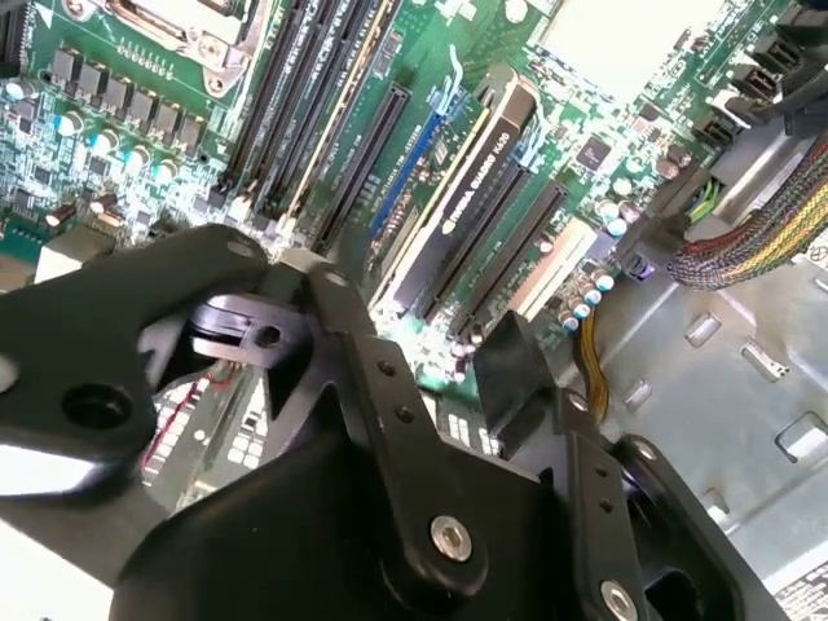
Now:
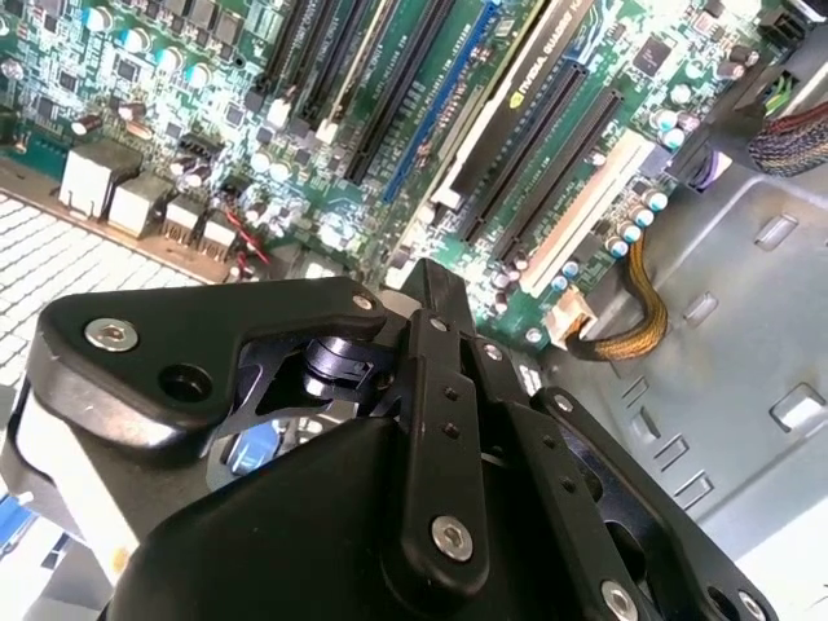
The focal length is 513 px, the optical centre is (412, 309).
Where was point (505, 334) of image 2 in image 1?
[465, 397]
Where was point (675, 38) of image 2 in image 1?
[615, 137]
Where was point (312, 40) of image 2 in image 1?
[272, 139]
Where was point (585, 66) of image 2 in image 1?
[528, 168]
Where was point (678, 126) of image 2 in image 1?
[620, 216]
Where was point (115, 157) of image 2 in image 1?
[89, 241]
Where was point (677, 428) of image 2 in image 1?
hidden
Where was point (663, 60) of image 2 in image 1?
[604, 156]
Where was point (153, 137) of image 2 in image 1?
[124, 224]
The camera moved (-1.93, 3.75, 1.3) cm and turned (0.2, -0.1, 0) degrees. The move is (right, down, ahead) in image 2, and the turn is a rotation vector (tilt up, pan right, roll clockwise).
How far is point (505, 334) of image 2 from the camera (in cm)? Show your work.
In image 1: (465, 397)
Lens distortion: small
Corrected for the turn = (465, 397) rotated by (-0.2, 0.1, 0) degrees = (466, 399)
Parallax in y = 399 - 334 = 65 px
Pixels from centre = 399 - 309 = 90 px
Depth = (focal length · move down - pixels from centre · move ahead) / parallax = (513 · 3.75 - 90 · 1.3) / 65 = (1923.75 - 117) / 65 = 1806.75 / 65 = 27.8 cm
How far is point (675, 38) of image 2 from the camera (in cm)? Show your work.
In image 1: (615, 137)
Lens distortion: small
Corrected for the turn = (615, 137) rotated by (-0.2, 0.1, 0) degrees = (616, 139)
Parallax in y = 139 - 38 = 101 px
Pixels from centre = 139 - 309 = -170 px
Depth = (focal length · move down - pixels from centre · move ahead) / parallax = (513 · 3.75 - (-170) · 1.3) / 101 = (1923.75 - (-221)) / 101 = 2144.75 / 101 = 21.2 cm
